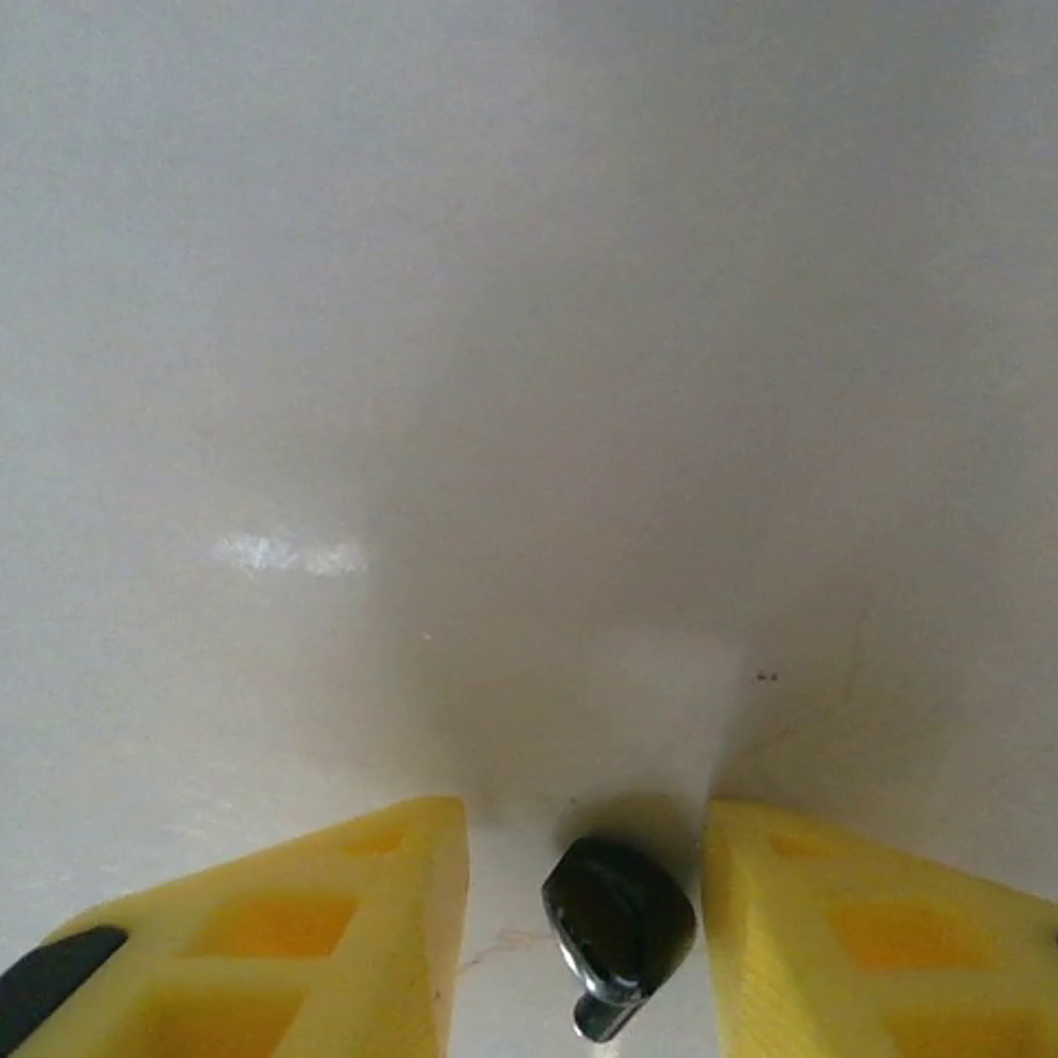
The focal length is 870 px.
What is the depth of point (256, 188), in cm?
6.5
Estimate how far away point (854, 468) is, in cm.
6.8
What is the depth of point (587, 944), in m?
0.091
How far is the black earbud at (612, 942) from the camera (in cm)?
9.0
